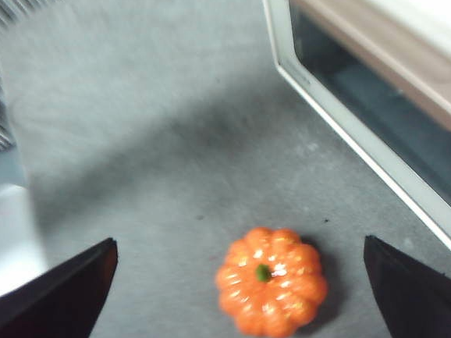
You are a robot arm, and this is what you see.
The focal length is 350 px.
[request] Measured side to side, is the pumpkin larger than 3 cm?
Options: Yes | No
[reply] Yes
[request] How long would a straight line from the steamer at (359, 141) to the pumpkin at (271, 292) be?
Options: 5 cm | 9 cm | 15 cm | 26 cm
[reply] 15 cm
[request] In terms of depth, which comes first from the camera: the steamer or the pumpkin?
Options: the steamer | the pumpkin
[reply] the pumpkin
